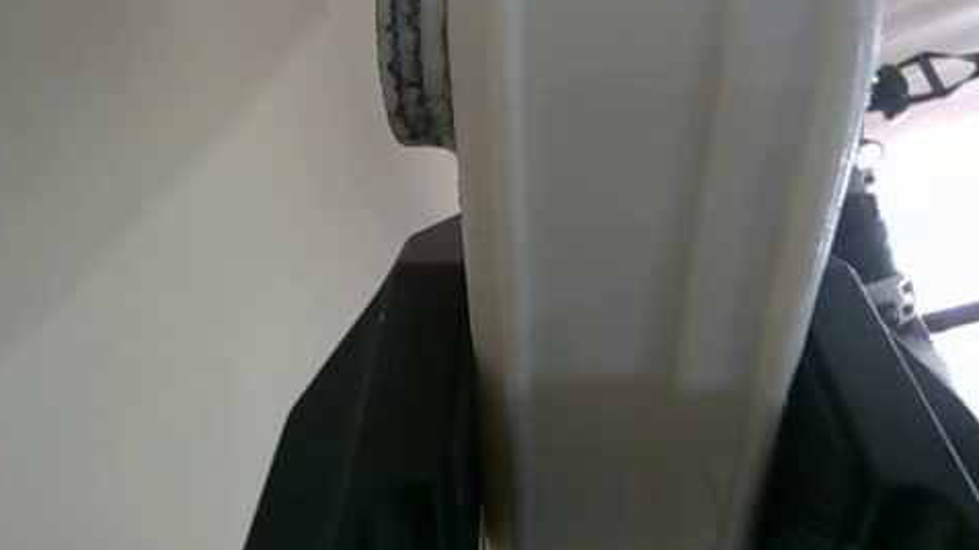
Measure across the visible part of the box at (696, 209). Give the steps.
True size ≈ 2.6 cm
Opposite edges: (461, 198), (838, 216)
Apparent size = √((838 - 461)² + (216 - 198)²) = 377 px
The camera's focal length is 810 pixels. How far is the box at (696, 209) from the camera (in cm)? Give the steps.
Distance from the camera = focal length · true size / apparent size = 810 · 2.6 / 377 = 5.6 cm
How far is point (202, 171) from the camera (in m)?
0.18
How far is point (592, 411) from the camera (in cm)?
6.0
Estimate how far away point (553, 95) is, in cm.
5.4
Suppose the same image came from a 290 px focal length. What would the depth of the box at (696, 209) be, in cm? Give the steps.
Distance from the camera = focal length · true size / apparent size = 290 · 2.6 / 377 = 2.0 cm
